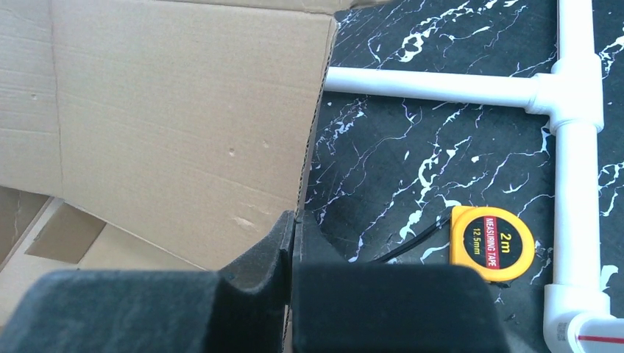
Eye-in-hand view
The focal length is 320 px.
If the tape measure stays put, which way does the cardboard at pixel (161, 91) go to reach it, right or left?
Right.
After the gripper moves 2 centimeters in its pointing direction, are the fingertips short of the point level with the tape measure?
Yes.
